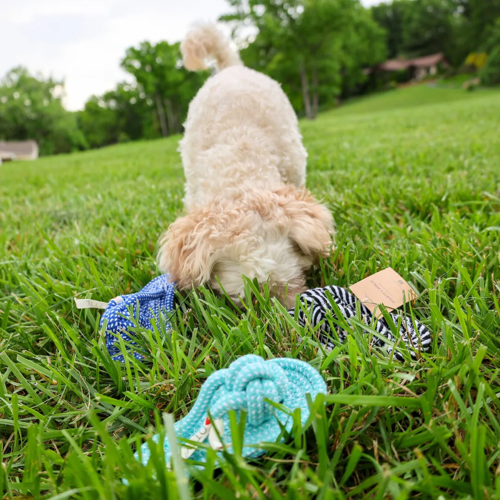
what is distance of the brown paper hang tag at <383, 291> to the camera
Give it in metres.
0.616 metres
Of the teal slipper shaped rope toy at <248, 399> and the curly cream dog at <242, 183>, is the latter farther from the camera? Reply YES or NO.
YES
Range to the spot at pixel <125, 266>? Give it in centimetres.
76.7 centimetres
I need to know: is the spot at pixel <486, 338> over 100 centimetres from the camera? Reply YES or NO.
NO
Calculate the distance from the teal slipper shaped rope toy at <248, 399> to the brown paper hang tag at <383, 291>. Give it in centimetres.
26.2 centimetres
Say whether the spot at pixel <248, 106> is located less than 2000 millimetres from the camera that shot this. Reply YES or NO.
YES
